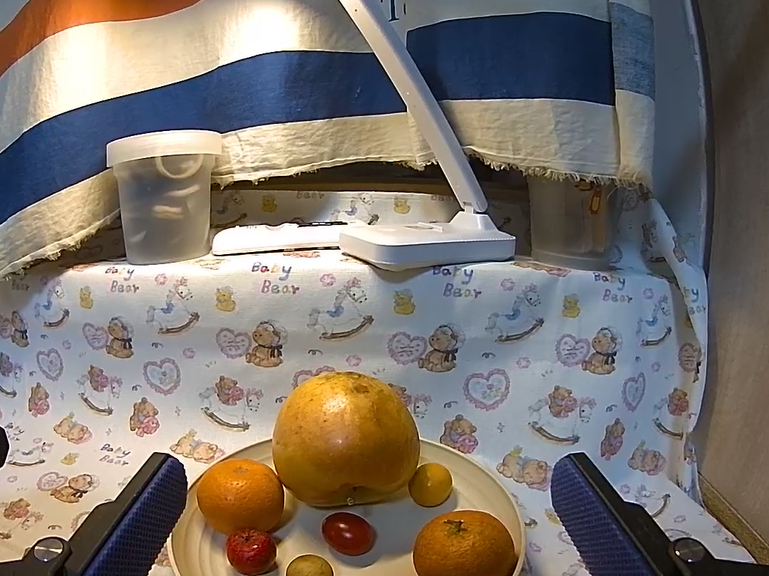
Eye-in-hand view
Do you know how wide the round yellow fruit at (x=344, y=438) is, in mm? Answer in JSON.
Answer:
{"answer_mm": 80}
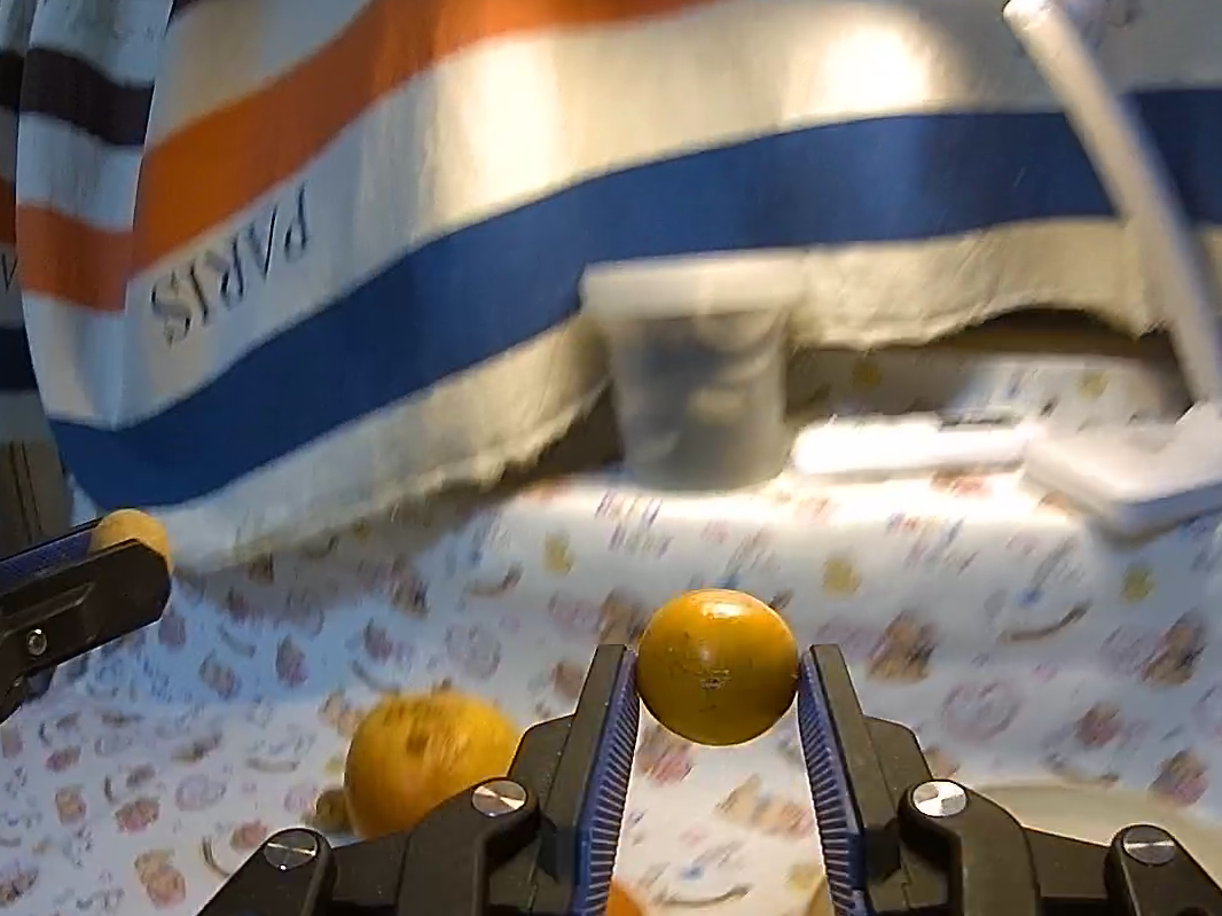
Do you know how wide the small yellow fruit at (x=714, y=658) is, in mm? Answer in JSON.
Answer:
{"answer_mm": 27}
